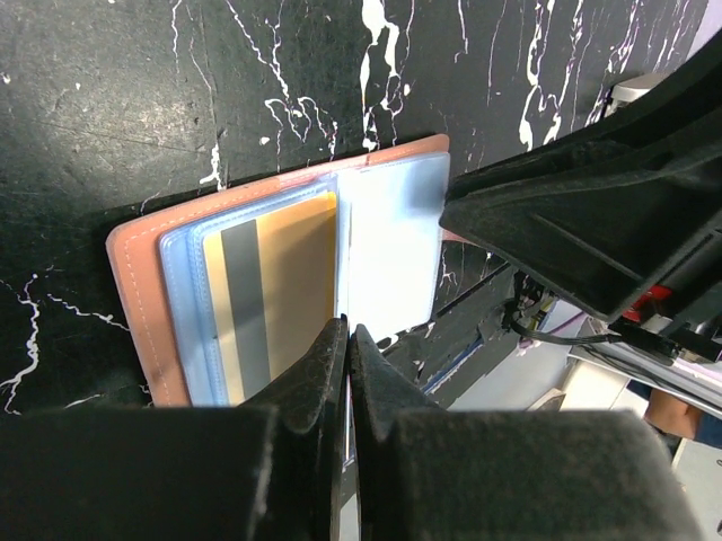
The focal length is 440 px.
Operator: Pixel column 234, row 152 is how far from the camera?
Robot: 14 centimeters
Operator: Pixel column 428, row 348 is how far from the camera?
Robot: 31 centimeters
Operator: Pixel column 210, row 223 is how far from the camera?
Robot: 13 centimeters
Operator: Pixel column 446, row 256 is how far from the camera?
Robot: 27 centimeters
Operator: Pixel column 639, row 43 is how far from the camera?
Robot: 36 centimeters
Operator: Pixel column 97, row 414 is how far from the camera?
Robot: 3 centimeters
